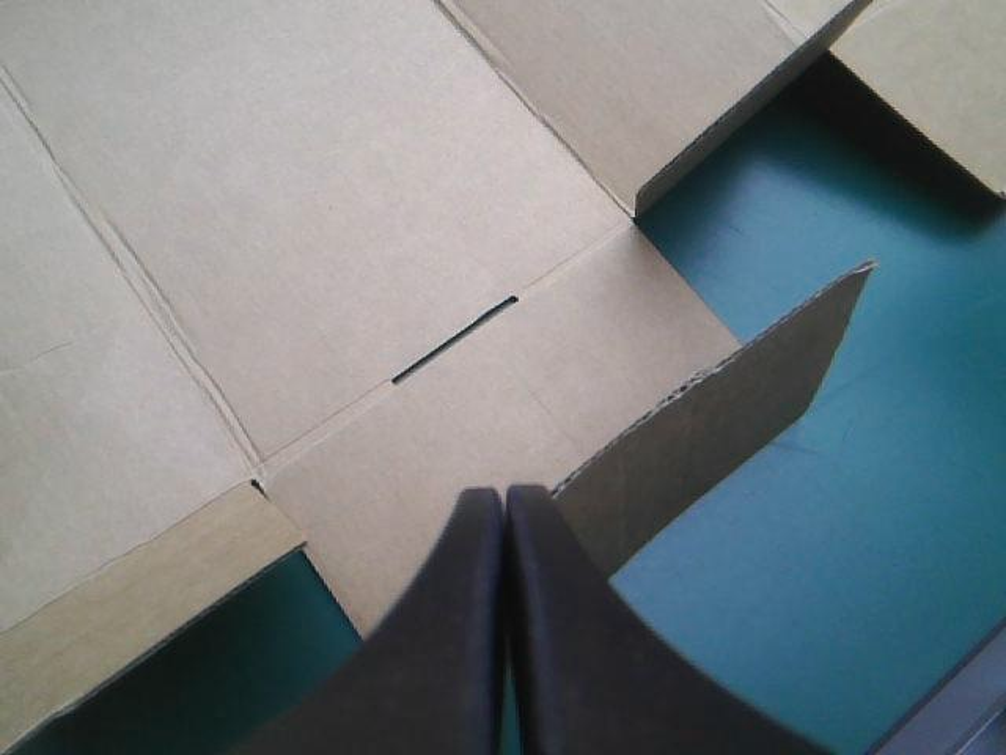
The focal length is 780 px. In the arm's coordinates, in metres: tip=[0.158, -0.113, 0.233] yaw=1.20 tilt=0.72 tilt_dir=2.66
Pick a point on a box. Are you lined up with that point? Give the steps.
Box: pixel (313, 205)
Where the gripper would land if it went straight down: (460, 590)
Offset right in the picture: about -0.059 m
Offset up in the picture: about 0.153 m
Picture right, in the arm's axes = (cos(yaw), sin(yaw)) = (cos(1.20), sin(1.20)) = (0.362, 0.932)
Picture up, in the arm's axes = (-sin(yaw), cos(yaw)) = (-0.932, 0.362)
Move = offset right * picture right + offset up * picture up = -0.059 * (0.362, 0.932) + 0.153 * (-0.932, 0.362) = (-0.164, 0.000) m
Goal = tip + move = (0.158, -0.113) + (-0.164, 0.000) = (-0.006, -0.113) m
Distance to move = sqrt((-0.164)^2 + 0.000^2) = 0.164 m
Lined up (within 0.02 m)? 0.164 >= 0.02, so no
